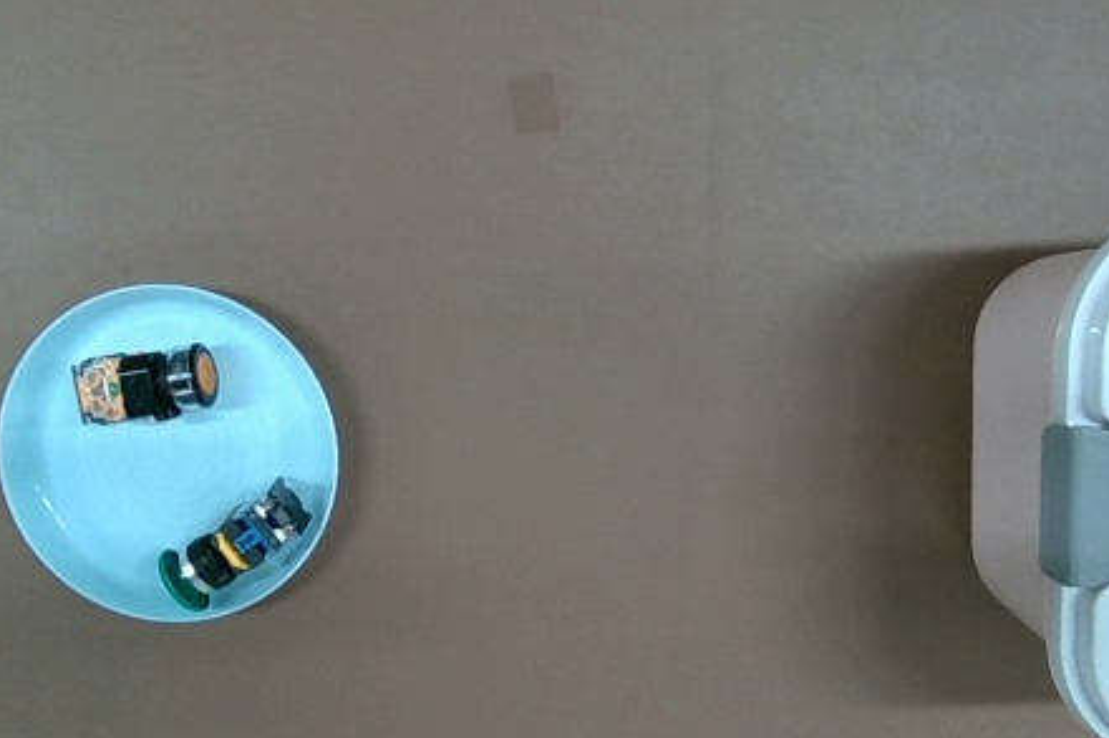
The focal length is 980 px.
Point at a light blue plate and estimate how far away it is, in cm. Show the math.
Position in the image: (99, 497)
Opposite edges: (45, 331), (290, 575)
Size in pixels = √((290 − 45)² + (575 − 331)²) = 346 px
Physical size ≈ 18.5 cm
Depth = focal length × physical size ÷ size in pixels = 980 × 18.5 ÷ 346 = 52.4 cm
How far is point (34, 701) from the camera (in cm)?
56.6
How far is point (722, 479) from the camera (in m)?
0.540
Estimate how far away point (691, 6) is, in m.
0.505
